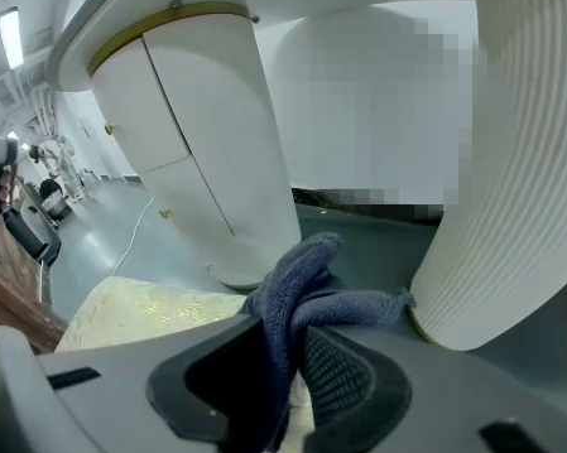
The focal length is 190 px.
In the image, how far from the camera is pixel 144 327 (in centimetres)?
14.1

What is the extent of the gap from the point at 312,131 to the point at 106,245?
153.1cm

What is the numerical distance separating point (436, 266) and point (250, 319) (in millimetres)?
442

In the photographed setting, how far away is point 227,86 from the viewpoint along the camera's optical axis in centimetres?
29.5

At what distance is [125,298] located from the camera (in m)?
0.171

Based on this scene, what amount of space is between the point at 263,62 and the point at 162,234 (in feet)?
3.411

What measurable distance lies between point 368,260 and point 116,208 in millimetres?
2120

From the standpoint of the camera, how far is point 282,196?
53.3 cm

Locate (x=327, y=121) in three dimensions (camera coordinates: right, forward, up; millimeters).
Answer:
(153, 601, 361)

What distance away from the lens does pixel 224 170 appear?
1.232 feet

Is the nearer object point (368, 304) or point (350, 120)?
point (368, 304)

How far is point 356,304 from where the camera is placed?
3.87 inches

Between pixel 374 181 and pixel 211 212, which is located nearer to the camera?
pixel 211 212

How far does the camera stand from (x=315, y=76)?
0.510 metres

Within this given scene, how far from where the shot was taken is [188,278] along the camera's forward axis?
775 mm

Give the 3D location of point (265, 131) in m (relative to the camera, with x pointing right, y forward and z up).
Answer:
(-0.040, 0.407, 0.216)

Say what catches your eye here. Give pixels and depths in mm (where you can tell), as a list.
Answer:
- ribbed white pedestal (541, 144)
- seat (144, 307): 159 mm
- cloth (308, 287): 110 mm

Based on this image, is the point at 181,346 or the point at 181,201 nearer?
the point at 181,346
